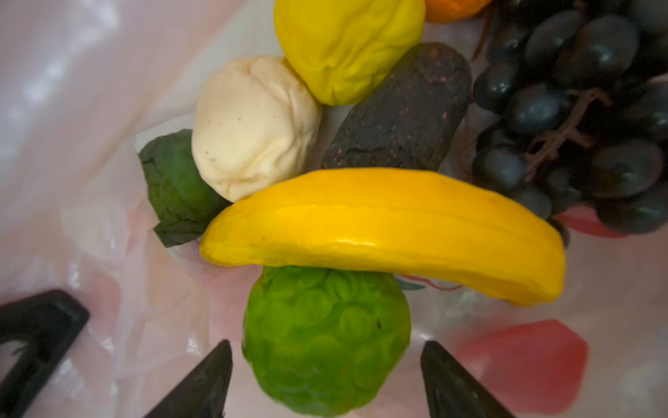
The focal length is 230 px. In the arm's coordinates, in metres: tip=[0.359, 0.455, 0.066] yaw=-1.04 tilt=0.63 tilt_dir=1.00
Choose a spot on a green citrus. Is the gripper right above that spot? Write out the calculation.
Green citrus: pixel (325, 336)
Where the gripper would land: (324, 355)
Error right in the image ~ 0.005 m
Error up in the image ~ 0.012 m
Image right, in the arm's axes = (cos(yaw), sin(yaw)) = (cos(-1.04), sin(-1.04)) = (0.506, -0.862)
Image up, in the arm's axes = (-sin(yaw), cos(yaw)) = (0.862, 0.506)
Move = error right * image right + error up * image up = 0.005 * (0.506, -0.862) + 0.012 * (0.862, 0.506) = (0.013, 0.002) m
Target = tip + move = (0.359, 0.455) + (0.013, 0.002) = (0.372, 0.457) m
Length of the move = sqrt(0.013**2 + 0.002**2) = 0.013 m
Lined up (within 0.02 m)? 0.013 < 0.02, so yes
